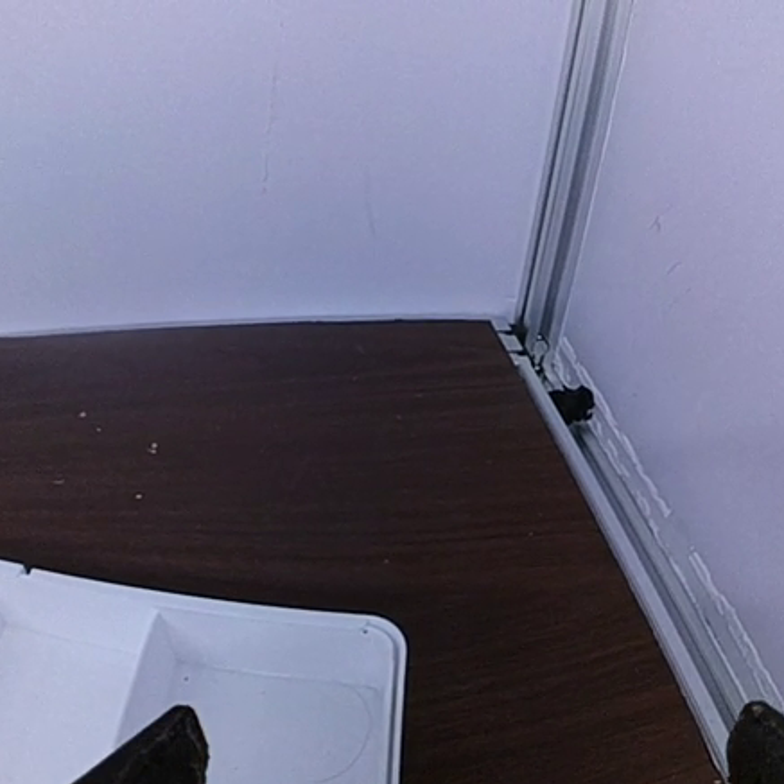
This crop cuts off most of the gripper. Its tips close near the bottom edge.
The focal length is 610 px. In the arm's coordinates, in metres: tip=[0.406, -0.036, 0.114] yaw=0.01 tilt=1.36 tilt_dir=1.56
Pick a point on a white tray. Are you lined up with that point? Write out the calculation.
White tray: at (40, 668)
Where the gripper would land if it went straight down: below the picture
Error right in the picture ≈ -0.153 m
Error up in the picture ≈ 0.049 m
Picture right, in the arm's axes = (cos(yaw), sin(yaw)) = (cos(0.01), sin(0.01)) = (1.000, 0.010)
Picture up, in the arm's axes = (-sin(yaw), cos(yaw)) = (-0.010, 1.000)
Move = error right × picture right + error up × picture up = -0.153 × (1.000, 0.010) + 0.049 × (-0.010, 1.000) = (-0.153, 0.047) m
New position = tip + move = (0.406, -0.036) + (-0.153, 0.047) = (0.253, 0.011) m
Distance to move = √((-0.153)² + 0.047²) = 0.160 m
Lined up (within 0.02 m)? 0.160 ≥ 0.02, so no
